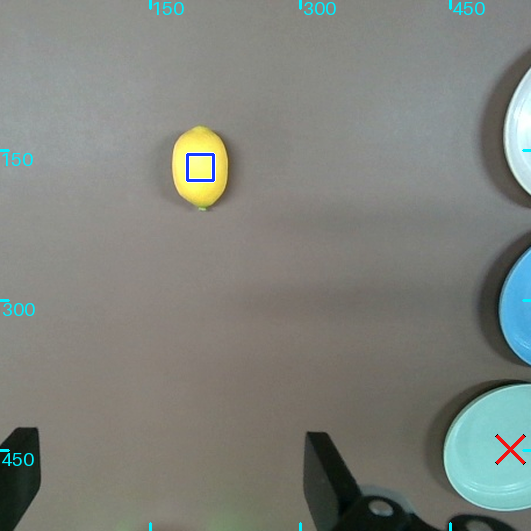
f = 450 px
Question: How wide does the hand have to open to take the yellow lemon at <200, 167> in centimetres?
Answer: 6.2 centimetres.

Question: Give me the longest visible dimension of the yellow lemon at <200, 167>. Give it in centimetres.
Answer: 9.0 centimetres.

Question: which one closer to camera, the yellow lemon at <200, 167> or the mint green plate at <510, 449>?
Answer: The yellow lemon.

